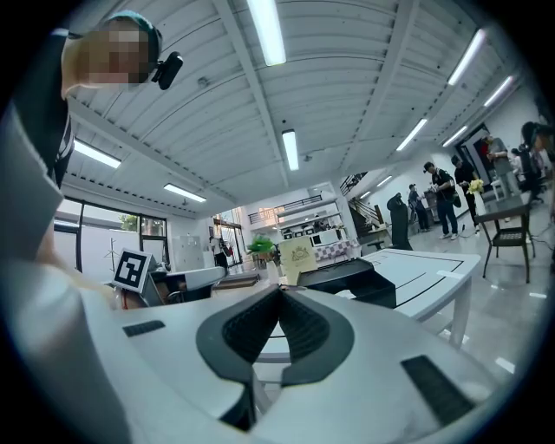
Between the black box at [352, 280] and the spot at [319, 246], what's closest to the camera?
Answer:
The black box at [352, 280].
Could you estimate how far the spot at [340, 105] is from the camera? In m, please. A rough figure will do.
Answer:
About 1.67 m.
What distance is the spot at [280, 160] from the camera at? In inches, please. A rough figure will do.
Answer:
About 107 in.
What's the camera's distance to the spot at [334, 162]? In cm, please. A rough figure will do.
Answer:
About 357 cm.
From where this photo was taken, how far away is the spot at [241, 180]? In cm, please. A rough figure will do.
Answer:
About 352 cm.
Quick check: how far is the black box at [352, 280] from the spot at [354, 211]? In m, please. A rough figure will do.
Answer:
About 5.43 m.
